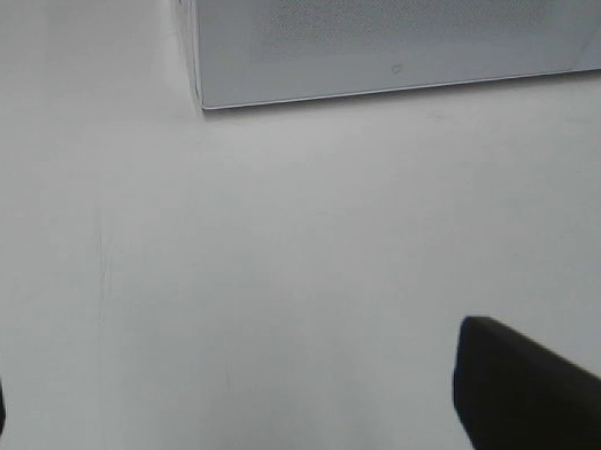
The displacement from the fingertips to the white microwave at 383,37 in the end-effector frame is 135 millimeters right, 53 millimeters up and 408 millimeters forward.
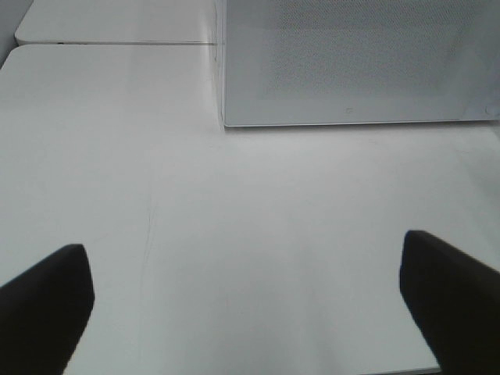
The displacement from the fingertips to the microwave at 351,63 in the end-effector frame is 136 millimeters right, 25 millimeters up and 400 millimeters forward.
